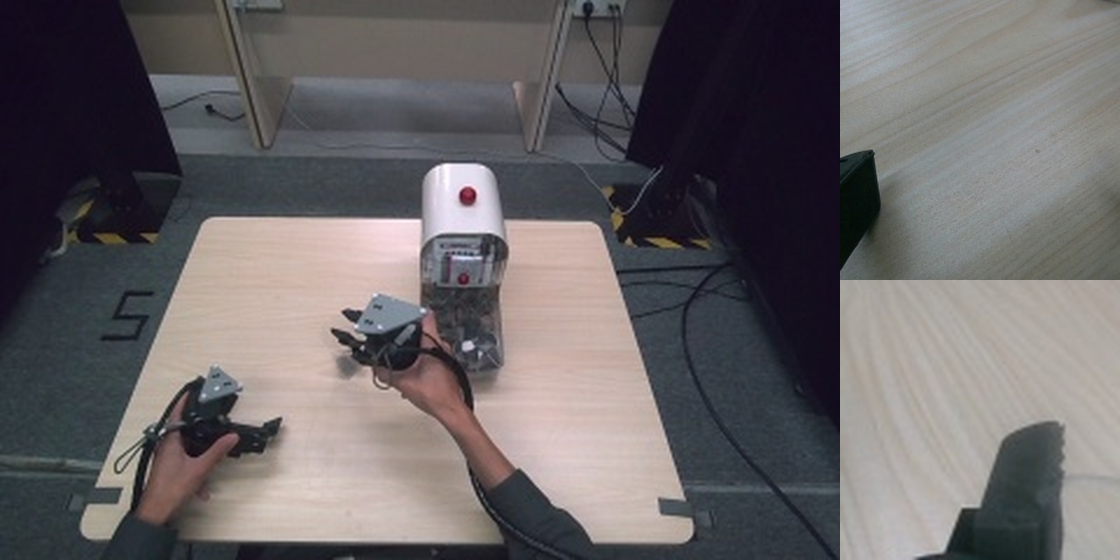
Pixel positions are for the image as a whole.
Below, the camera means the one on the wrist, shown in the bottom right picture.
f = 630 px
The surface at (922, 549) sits 24.5 cm from the camera.
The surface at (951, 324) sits 36.1 cm from the camera.
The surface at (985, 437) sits 29.5 cm from the camera.
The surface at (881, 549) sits 24.4 cm from the camera.
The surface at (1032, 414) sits 31.1 cm from the camera.
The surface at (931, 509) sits 26.0 cm from the camera.
